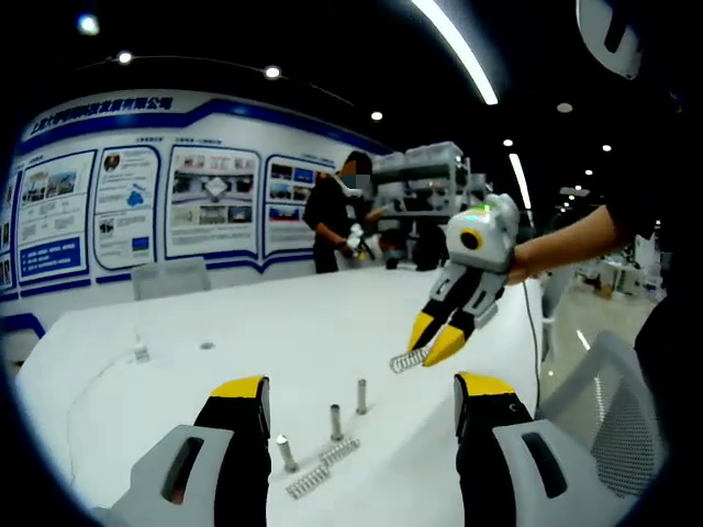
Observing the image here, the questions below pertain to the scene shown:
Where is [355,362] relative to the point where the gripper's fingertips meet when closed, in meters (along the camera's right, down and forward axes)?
(-0.010, 0.128, 0.320)

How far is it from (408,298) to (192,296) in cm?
90.9

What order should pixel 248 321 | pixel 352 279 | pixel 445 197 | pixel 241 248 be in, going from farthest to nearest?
pixel 445 197, pixel 241 248, pixel 352 279, pixel 248 321

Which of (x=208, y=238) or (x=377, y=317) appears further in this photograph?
(x=208, y=238)

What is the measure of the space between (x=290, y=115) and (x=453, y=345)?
284.6cm

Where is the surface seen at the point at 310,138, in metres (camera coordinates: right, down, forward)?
(-0.577, -1.550, 2.436)

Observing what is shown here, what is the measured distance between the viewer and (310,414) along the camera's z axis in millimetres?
282

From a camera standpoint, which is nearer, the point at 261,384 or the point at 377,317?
the point at 261,384

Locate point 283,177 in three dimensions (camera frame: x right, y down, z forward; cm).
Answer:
(-80.4, -98.3, 228.4)

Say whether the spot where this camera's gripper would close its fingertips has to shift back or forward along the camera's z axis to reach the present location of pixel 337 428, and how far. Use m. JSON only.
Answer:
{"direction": "forward", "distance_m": 0.117}

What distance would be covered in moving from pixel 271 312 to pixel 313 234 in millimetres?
2040

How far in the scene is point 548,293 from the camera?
904mm

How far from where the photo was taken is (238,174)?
1.921 metres

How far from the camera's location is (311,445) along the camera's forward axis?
223 mm

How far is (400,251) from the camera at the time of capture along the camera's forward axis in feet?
8.446

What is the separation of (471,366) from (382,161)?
2775 mm

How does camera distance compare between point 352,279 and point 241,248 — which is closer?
point 352,279

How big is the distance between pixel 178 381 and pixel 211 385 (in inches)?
2.92

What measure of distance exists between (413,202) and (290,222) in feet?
4.460

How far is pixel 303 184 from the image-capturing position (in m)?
2.469

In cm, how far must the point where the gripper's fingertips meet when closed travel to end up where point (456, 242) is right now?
19.0

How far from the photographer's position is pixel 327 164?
8.754ft

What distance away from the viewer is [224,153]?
176.9 centimetres

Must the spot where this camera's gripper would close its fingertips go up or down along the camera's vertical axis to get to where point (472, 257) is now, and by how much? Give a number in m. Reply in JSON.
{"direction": "up", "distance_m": 0.071}

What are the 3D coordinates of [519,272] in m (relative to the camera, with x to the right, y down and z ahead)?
(0.205, 0.005, 0.247)

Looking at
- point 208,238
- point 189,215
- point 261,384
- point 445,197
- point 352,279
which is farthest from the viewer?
point 445,197

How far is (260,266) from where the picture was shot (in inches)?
88.75
